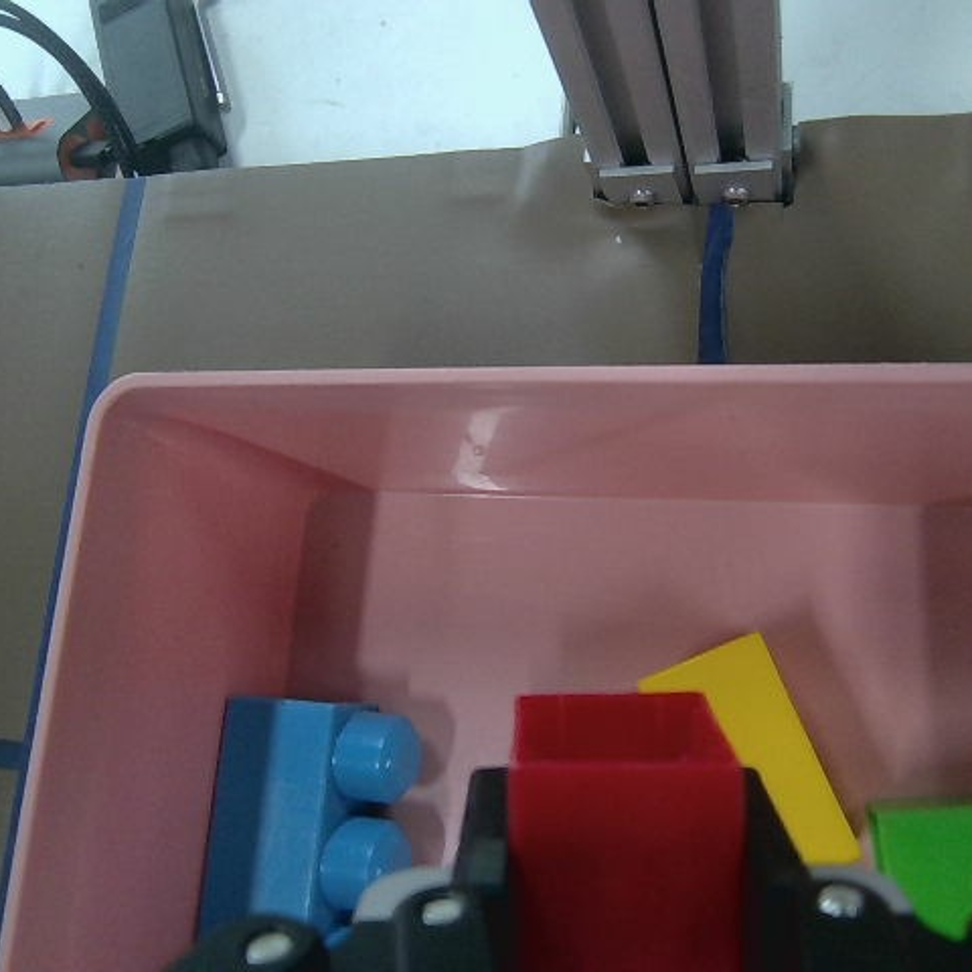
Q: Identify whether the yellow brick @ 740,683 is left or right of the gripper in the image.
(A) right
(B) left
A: A
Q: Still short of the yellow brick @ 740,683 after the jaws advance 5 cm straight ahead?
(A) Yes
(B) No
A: A
